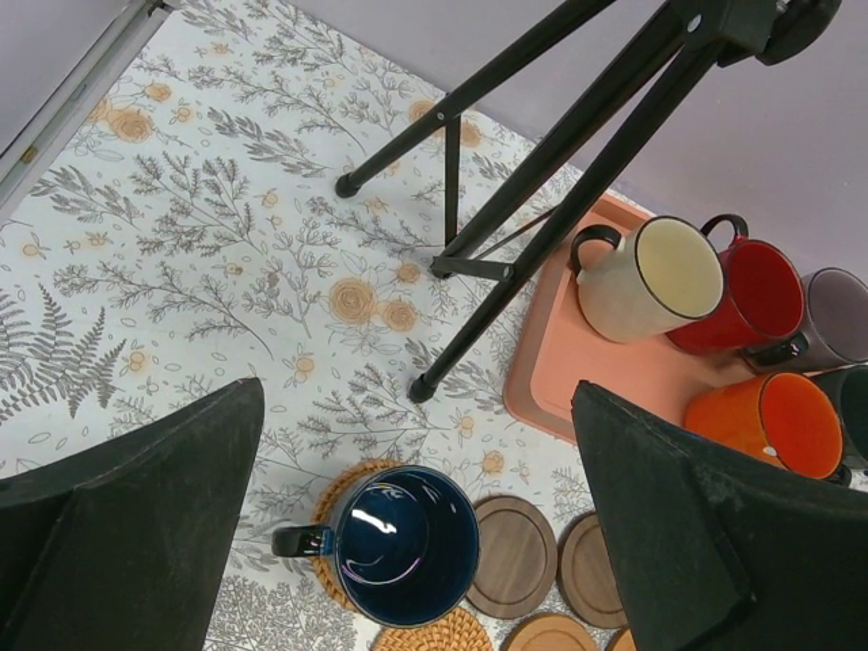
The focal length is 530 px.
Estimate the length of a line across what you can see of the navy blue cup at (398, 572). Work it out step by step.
True span ≈ 8.9 cm
Opposite edges: (347, 488), (429, 622)
Apparent span = √((429 − 347)² + (622 − 488)²) = 157 px
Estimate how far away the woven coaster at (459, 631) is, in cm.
40.2
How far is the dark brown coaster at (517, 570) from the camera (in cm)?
39.1
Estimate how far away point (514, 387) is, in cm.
44.5
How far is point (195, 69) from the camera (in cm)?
44.8
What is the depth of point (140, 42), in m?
0.442
